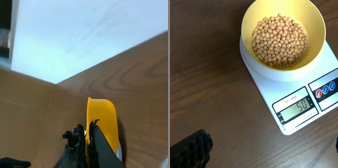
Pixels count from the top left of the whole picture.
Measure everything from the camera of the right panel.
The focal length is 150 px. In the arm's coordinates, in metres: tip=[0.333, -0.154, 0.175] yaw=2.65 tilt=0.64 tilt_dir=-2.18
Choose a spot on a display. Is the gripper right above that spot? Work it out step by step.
Display: at (298, 108)
Going straight down, the gripper lands at: (264, 121)
Offset right in the picture ≈ 0.058 m
Offset up in the picture ≈ 0.023 m
Picture right, in the arm's axes = (cos(yaw), sin(yaw)) = (cos(2.65), sin(2.65)) = (-0.882, 0.472)
Picture up, in the arm's axes = (-sin(yaw), cos(yaw)) = (-0.472, -0.882)
Move = offset right × picture right + offset up × picture up = 0.058 × (-0.882, 0.472) + 0.023 × (-0.472, -0.882) = (-0.062, 0.007) m
Goal = tip + move = (0.333, -0.154) + (-0.062, 0.007) = (0.271, -0.147) m
Length of the move = √((-0.062)² + 0.007²) = 0.062 m
Lined up (within 0.02 m)? 0.062 ≥ 0.02, so no
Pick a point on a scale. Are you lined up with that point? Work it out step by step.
Scale: at (297, 92)
Going straight down, the gripper lands at: (264, 121)
Offset right in the picture ≈ 0.055 m
Offset up in the picture ≈ 0.051 m
Picture right, in the arm's axes = (cos(yaw), sin(yaw)) = (cos(2.65), sin(2.65)) = (-0.882, 0.472)
Picture up, in the arm's axes = (-sin(yaw), cos(yaw)) = (-0.472, -0.882)
Move = offset right × picture right + offset up × picture up = 0.055 × (-0.882, 0.472) + 0.051 × (-0.472, -0.882) = (-0.073, -0.019) m
Goal = tip + move = (0.333, -0.154) + (-0.073, -0.019) = (0.260, -0.173) m
Length of the move = √((-0.073)² + (-0.019)²) = 0.075 m
Lined up (within 0.02 m)? 0.075 ≥ 0.02, so no
